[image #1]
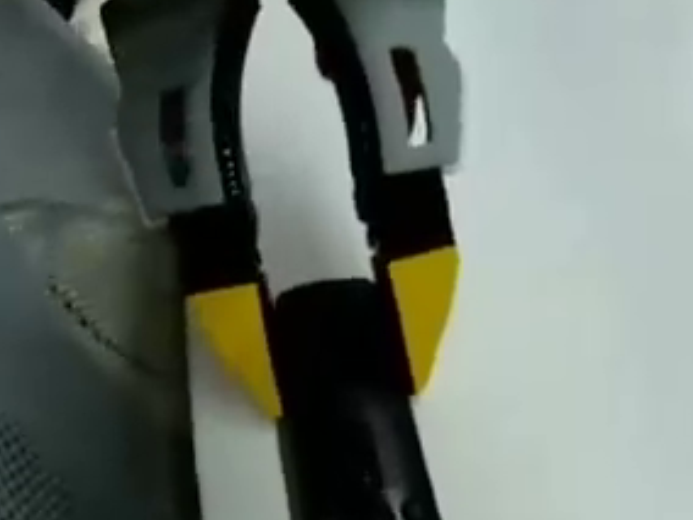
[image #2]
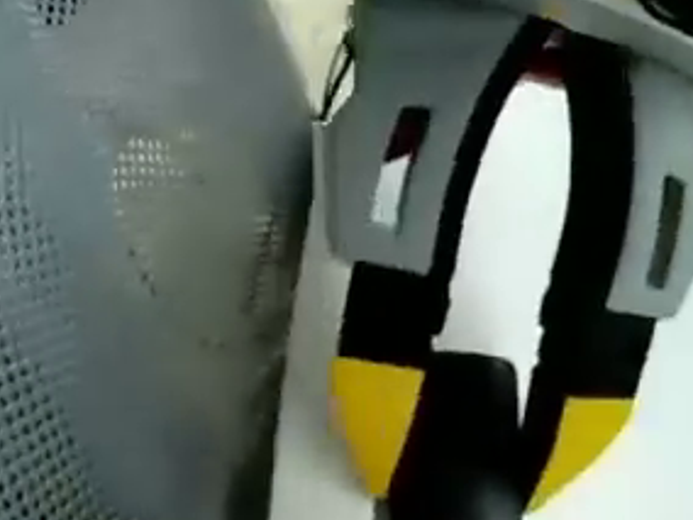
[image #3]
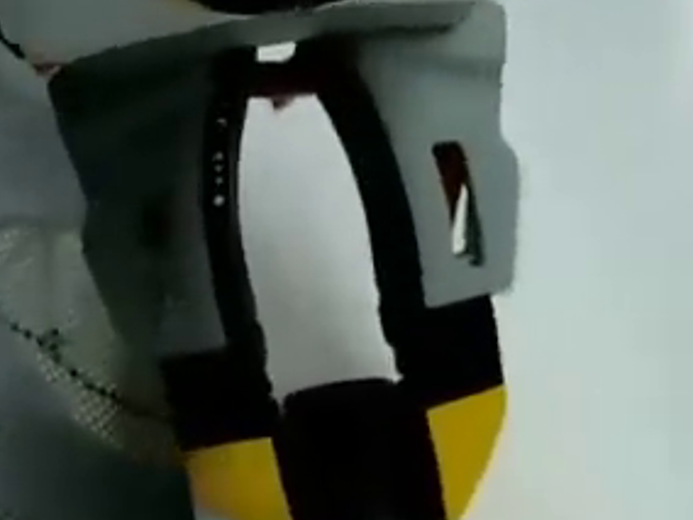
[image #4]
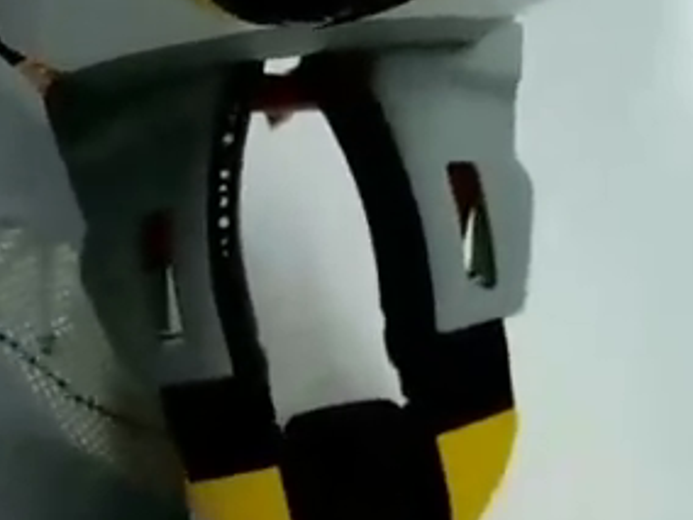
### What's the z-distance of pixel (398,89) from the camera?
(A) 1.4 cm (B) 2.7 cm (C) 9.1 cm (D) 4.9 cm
(C)

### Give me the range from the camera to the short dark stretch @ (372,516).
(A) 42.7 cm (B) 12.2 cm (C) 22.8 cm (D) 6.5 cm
(B)

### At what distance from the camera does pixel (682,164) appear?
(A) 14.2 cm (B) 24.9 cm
(B)

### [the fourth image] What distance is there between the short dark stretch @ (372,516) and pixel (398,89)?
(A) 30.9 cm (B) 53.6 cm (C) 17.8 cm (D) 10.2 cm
(D)

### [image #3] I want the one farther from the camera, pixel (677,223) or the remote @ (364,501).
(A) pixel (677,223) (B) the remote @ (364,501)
(A)

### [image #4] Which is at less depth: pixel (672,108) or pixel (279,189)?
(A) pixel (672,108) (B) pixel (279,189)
(B)

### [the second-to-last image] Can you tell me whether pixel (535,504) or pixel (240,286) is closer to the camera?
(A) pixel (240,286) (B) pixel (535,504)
(A)

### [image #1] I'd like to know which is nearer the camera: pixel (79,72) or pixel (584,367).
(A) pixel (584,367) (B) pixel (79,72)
(A)

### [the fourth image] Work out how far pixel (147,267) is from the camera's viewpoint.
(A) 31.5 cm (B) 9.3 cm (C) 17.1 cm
(B)

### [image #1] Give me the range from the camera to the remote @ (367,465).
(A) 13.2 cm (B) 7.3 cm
(A)

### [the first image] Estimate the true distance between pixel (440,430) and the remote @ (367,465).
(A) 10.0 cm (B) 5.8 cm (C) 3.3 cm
(C)

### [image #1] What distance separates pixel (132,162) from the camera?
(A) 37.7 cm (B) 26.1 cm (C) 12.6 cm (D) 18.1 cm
(C)

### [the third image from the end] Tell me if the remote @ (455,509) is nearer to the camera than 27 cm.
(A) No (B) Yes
(B)

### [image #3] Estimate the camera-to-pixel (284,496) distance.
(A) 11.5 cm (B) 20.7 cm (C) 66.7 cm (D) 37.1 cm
(A)

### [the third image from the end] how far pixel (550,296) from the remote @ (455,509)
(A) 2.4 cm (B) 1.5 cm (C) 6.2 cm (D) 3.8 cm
(C)

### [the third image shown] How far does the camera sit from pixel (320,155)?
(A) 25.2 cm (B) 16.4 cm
(A)

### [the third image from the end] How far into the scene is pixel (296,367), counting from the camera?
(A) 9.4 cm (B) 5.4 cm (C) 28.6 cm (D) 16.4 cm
(D)

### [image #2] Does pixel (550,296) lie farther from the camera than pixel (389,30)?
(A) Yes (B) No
(A)

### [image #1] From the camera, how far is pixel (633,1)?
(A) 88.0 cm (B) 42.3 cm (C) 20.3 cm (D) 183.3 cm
(B)

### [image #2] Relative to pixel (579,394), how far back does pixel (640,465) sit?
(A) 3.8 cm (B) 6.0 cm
(A)

